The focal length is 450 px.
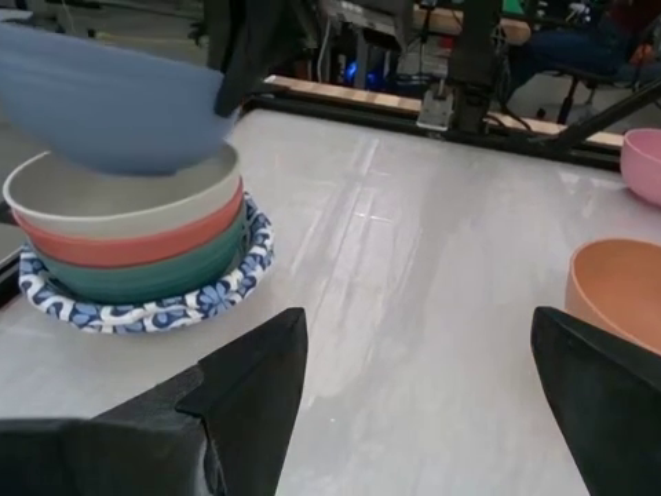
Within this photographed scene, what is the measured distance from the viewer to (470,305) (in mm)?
420

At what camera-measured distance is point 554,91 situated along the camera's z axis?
320.6 cm

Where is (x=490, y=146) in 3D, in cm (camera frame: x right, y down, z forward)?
(26.7, -16.8, 71.5)

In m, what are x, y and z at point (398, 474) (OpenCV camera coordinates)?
(0.045, 0.149, 0.288)

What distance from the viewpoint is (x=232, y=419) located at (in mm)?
68

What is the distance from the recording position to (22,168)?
328mm

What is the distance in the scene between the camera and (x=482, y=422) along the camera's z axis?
319mm

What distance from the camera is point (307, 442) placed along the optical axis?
0.999 ft

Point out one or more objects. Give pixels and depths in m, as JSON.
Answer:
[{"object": "blue bowl", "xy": [101, 102], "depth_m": 0.258}]

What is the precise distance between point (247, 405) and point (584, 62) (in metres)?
2.925

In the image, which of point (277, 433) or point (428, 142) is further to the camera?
point (428, 142)

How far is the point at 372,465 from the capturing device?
0.293 meters

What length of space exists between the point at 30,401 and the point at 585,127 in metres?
0.772

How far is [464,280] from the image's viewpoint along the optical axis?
0.448m

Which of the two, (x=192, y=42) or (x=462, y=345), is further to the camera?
(x=192, y=42)

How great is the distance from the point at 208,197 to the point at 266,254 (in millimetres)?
75

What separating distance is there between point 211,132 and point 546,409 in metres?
0.318

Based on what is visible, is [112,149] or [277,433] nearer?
[277,433]
